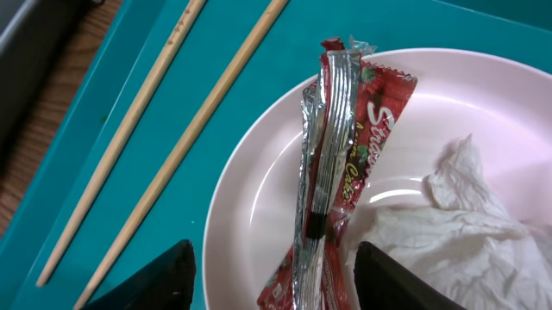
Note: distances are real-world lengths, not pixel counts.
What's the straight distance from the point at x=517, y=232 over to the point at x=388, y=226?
5.2 cm.
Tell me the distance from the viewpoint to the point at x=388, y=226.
13.1 cm.
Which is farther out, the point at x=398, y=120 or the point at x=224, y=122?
The point at x=224, y=122.
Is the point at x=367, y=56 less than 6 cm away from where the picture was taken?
No.
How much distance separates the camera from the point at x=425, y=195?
13.1 cm.
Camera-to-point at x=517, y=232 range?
11.9 cm.
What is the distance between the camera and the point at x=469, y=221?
12.5 cm.
